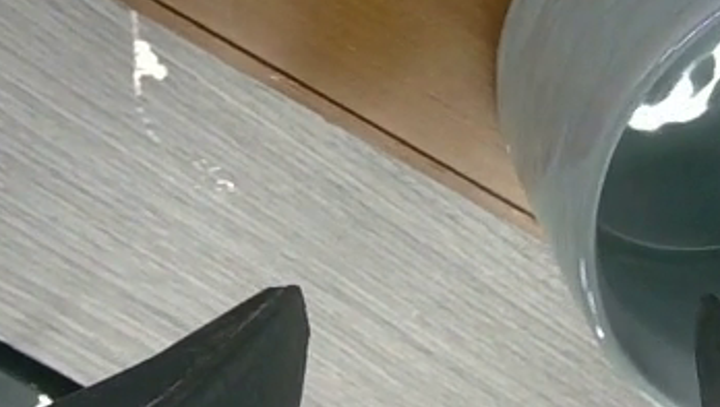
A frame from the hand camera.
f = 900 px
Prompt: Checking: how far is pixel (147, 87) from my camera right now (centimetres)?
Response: Depth: 24.7 cm.

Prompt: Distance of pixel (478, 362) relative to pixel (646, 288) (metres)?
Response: Approximately 0.095 m.

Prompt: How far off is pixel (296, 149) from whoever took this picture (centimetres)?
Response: It's roughly 25.2 cm from the lens.

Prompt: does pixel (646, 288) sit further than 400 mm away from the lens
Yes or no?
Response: No

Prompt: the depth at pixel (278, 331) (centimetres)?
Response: 14.2 cm from the camera.

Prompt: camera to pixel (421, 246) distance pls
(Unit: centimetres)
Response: Around 26.3 cm.

